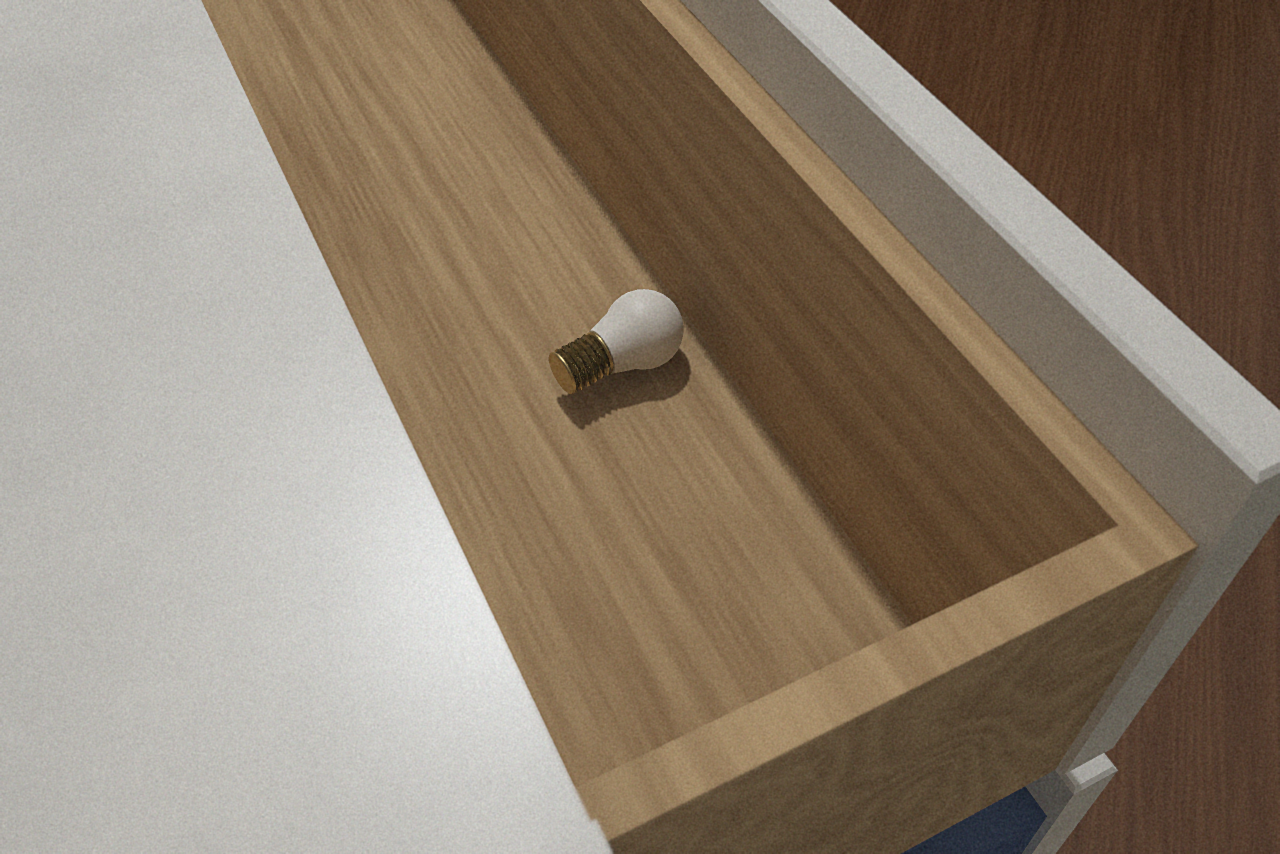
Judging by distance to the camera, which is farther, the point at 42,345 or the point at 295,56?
the point at 295,56

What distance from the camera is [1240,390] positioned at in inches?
6.45

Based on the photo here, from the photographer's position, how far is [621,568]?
0.861 feet

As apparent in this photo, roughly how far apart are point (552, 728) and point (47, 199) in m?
0.136

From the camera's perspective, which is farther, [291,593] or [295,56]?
[295,56]

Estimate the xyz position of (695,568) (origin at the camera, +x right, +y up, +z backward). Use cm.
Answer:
(1.2, -3.2, -26.2)

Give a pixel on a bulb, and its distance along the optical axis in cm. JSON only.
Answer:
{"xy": [621, 341], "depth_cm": 28.4}

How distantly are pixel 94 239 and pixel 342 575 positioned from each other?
6.9 cm

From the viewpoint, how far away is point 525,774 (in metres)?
0.112

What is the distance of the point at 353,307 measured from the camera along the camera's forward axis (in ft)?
1.036

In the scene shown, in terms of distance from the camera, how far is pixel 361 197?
13.54 inches

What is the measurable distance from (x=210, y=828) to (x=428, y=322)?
21.3cm

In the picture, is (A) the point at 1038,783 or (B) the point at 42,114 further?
(A) the point at 1038,783

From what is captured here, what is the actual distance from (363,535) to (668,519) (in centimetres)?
14.6

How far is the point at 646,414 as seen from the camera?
290 millimetres

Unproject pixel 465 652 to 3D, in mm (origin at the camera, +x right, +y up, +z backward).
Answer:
(-18, -23, -120)

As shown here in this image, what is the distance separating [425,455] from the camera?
284mm

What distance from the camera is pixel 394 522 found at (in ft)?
0.429
